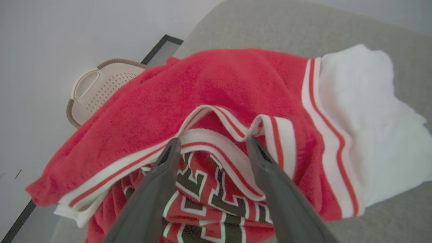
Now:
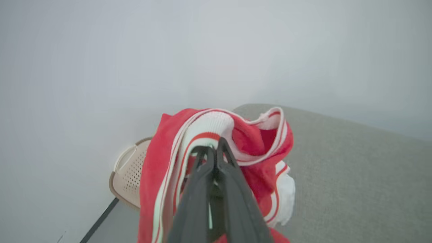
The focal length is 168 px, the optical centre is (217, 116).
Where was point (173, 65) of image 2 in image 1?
out of view
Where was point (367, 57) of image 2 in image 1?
out of view
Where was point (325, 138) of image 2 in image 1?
[353, 27]
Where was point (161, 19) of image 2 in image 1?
out of view
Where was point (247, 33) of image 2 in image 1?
out of view
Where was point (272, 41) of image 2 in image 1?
out of view
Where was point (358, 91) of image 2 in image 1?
out of view
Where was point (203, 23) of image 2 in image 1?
out of view
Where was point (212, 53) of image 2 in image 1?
out of view
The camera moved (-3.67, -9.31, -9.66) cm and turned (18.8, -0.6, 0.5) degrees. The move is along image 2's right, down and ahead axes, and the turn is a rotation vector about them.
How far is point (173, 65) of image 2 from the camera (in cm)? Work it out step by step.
Same point in image 1: out of view, so can't triangulate
Depth by eye ~ 64.5 cm
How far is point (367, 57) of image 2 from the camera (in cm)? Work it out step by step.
Same point in image 1: out of view, so can't triangulate
Depth by eye ~ 35.1 cm
